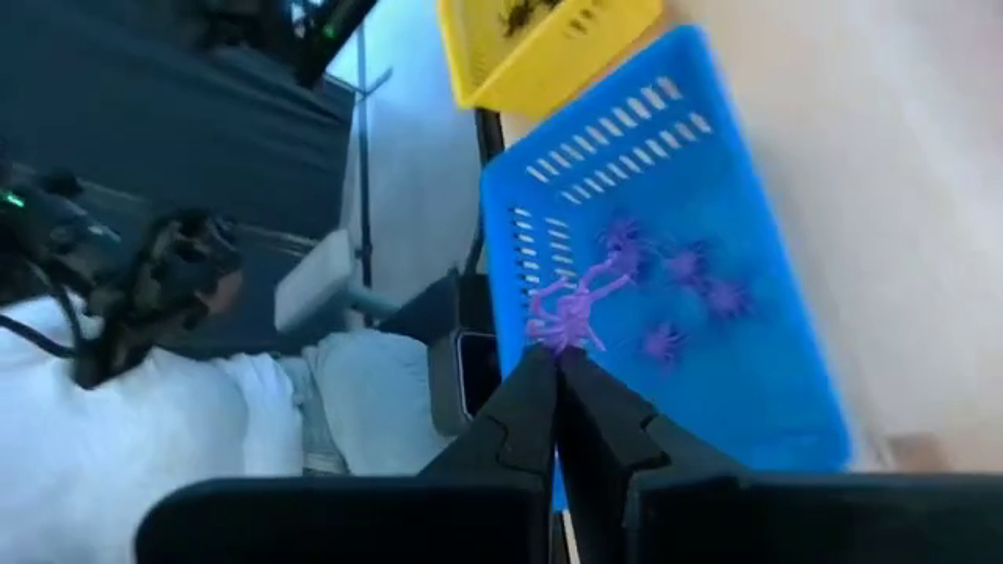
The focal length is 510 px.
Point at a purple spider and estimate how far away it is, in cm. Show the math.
Pixel: (726, 295)
Opposite edges: (701, 294), (751, 306)
Size in the image = sqrt((751 - 701)^2 + (306 - 294)^2) = 51 px
Actual size: about 2.0 cm
Distance = focal length * actual size / size in the image = 510 * 2.0 / 51 = 20.0 cm
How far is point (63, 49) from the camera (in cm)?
170.2
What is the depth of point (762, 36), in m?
0.218
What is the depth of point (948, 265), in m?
0.160
